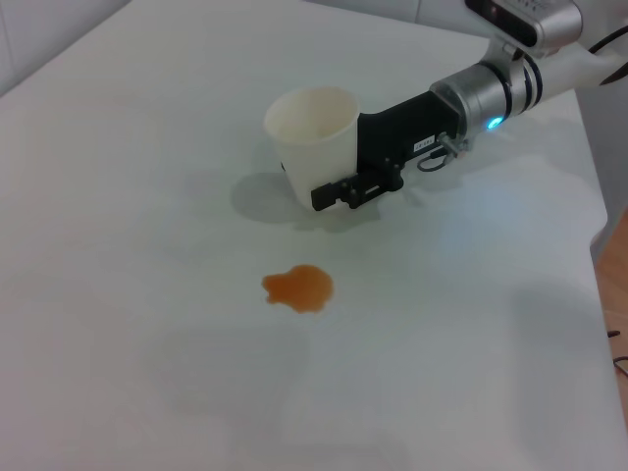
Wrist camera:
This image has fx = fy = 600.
Q1. In standard image coordinates, where y grows downward, which of the blot or the white cup has the smaller y value?
A1. the white cup

Q2. Which of the white cup or the blot sits with a smaller gap to the image's upper border?
A2. the white cup

